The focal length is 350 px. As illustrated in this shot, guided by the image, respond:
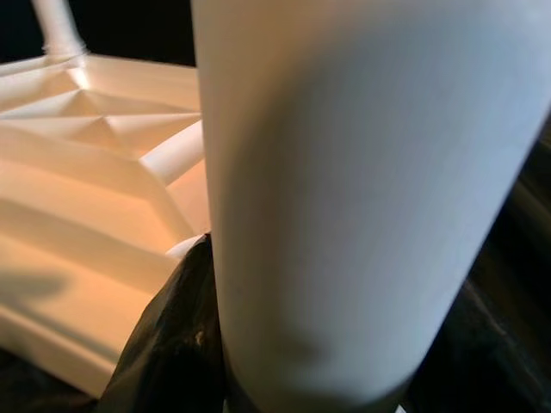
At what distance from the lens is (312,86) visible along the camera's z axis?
0.043m

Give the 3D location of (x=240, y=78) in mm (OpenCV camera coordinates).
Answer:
(-5, -17, 47)

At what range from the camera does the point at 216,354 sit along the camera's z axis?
6.1cm

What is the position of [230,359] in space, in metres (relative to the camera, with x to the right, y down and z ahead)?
(-0.008, 0.028, 0.061)

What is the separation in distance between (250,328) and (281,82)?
0.122 feet

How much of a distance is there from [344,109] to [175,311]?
4.4 cm

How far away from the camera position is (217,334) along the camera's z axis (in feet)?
0.200

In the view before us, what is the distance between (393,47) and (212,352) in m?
0.054

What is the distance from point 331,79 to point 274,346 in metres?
0.040

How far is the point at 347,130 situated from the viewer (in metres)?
0.044

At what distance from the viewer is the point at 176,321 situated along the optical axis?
60 millimetres

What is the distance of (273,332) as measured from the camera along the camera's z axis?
0.053m

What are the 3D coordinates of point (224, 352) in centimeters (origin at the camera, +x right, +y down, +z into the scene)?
(-0.9, 2.7, 6.2)

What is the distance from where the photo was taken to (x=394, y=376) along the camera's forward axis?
5.7cm

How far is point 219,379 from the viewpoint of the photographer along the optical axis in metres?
0.063

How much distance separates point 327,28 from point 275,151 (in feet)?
0.054

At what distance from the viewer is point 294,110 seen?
0.045 metres
